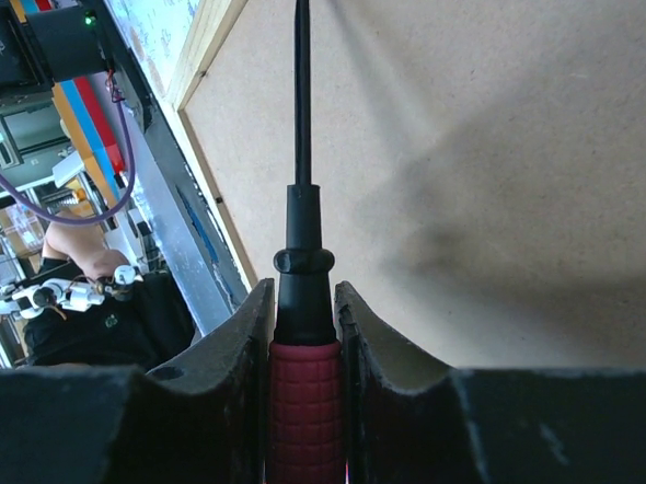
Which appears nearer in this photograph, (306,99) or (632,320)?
(632,320)

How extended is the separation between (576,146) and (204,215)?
0.364m

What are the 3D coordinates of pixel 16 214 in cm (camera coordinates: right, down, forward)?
(-228.3, -20.8, 310.5)

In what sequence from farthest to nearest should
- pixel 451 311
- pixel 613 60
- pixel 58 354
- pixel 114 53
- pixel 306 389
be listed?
pixel 58 354, pixel 114 53, pixel 451 311, pixel 306 389, pixel 613 60

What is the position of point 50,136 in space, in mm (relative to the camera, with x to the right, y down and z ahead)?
(-2899, -1125, 4444)

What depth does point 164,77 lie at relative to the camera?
330 millimetres

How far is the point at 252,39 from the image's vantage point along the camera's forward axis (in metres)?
0.166

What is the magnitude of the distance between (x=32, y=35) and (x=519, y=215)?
1.474 feet

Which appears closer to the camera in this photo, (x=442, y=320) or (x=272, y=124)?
(x=442, y=320)

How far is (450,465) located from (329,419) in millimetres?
67

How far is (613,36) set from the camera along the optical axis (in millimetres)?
68

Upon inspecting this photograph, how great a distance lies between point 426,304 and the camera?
14.1 cm

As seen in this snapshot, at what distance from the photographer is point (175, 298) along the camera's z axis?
3.936 ft

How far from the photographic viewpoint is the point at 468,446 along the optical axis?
0.037m

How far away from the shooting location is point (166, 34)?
0.280m

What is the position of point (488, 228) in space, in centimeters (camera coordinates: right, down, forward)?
(4.0, -0.3, 10.5)

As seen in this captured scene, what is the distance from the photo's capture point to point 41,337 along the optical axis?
107.5 centimetres

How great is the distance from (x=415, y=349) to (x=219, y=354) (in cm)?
4.0

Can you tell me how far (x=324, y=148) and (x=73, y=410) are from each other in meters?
0.132

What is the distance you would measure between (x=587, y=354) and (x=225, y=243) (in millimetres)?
322

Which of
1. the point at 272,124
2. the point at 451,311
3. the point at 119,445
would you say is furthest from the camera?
the point at 272,124

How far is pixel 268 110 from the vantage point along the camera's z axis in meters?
0.179
